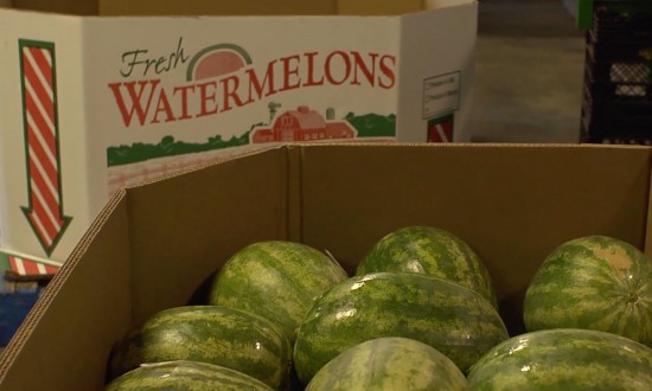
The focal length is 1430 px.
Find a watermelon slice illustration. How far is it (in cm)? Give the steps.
Pixel: (217, 62)
Edge pixels: (187, 70), (248, 53)
Span in pixels = √((248 - 187)² + (70 - 53)²) = 63 px
Real span ≈ 15.5 cm
Distance = focal length × real span / span in pixels = 1430 × 15.5 / 63 = 351.8 cm
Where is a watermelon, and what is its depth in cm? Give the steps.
Pixel: (397, 316)
Edge pixels: (300, 326), (497, 314)
Span in pixels = √((497 - 300)² + (326 - 314)²) = 197 px
Real span ≈ 35.6 cm
Distance = focal length × real span / span in pixels = 1430 × 35.6 / 197 = 258.4 cm
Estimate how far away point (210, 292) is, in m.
2.92
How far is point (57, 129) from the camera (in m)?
3.53
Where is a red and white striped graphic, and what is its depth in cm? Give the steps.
Pixel: (42, 143)
Edge pixels: (37, 44), (49, 252)
Span in pixels = √((49 - 37)² + (252 - 44)²) = 208 px
Real span ≈ 52.5 cm
Distance = focal length × real span / span in pixels = 1430 × 52.5 / 208 = 360.9 cm
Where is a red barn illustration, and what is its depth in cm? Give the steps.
Pixel: (302, 128)
Edge pixels: (251, 133), (350, 126)
Span in pixels = √((350 - 251)² + (133 - 126)²) = 99 px
Real span ≈ 25.1 cm
Distance = focal length × real span / span in pixels = 1430 × 25.1 / 99 = 362.6 cm
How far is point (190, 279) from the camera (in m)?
2.92
